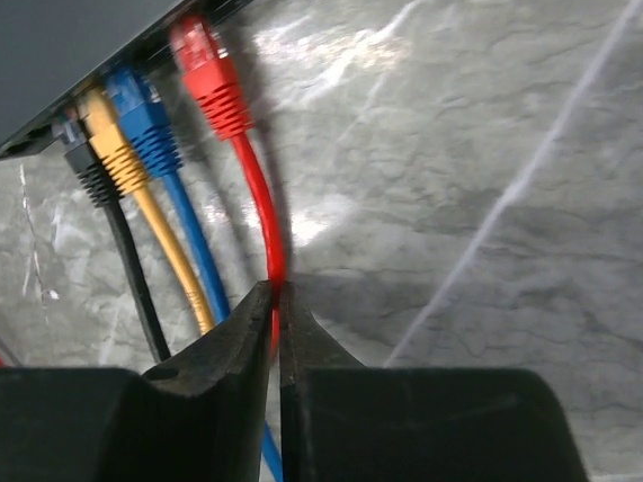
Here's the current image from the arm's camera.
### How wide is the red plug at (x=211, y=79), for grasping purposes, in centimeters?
Approx. 1.5 cm

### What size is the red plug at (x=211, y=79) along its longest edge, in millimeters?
Approx. 34 mm

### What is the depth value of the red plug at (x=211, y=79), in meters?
Approx. 0.124 m

